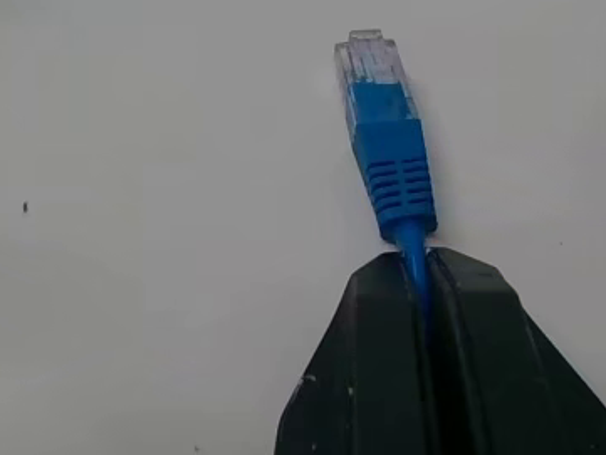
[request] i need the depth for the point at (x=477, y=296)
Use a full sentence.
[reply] The estimated depth of the point at (x=477, y=296) from the camera is 0.08 meters.
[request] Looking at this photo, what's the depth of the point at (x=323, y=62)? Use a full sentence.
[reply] In this image, the depth of the point at (x=323, y=62) is roughly 0.14 meters.
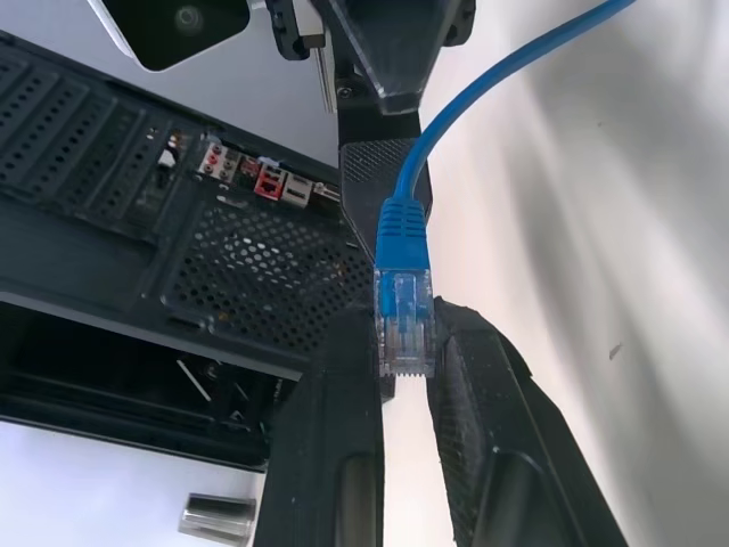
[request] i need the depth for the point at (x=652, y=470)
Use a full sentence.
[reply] The estimated depth of the point at (x=652, y=470) from the camera is 0.12 meters.
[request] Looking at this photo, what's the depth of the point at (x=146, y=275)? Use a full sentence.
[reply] In this image, the depth of the point at (x=146, y=275) is roughly 0.28 meters.
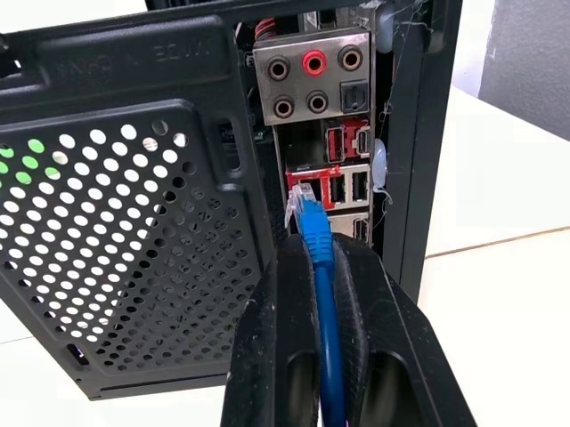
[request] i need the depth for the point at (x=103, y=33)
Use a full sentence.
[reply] The estimated depth of the point at (x=103, y=33) from the camera is 0.10 meters.
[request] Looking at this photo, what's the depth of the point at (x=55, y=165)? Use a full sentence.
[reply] In this image, the depth of the point at (x=55, y=165) is roughly 0.12 meters.
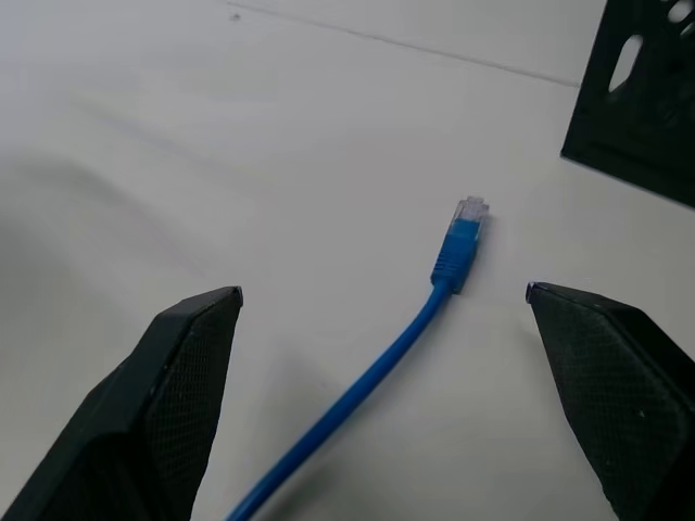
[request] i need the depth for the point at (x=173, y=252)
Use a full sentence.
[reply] The estimated depth of the point at (x=173, y=252) from the camera is 0.17 meters.
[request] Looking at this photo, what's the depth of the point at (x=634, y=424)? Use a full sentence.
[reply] In this image, the depth of the point at (x=634, y=424) is roughly 0.06 meters.
